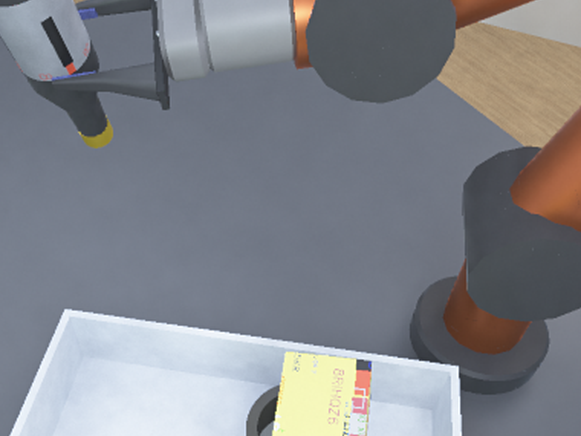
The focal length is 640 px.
Please tell me whether the spot at pixel (445,11) or the spot at pixel (187,329) is farther from the camera.
A: the spot at pixel (187,329)
B: the spot at pixel (445,11)
A

Please tell me whether the spot at pixel (549,378) or the spot at pixel (266,74) is farther from the camera.
A: the spot at pixel (549,378)
B: the spot at pixel (266,74)
B

Please tell me whether the spot at pixel (468,416) or the spot at pixel (454,430) is farther from the camera.
A: the spot at pixel (454,430)
B: the spot at pixel (468,416)
B

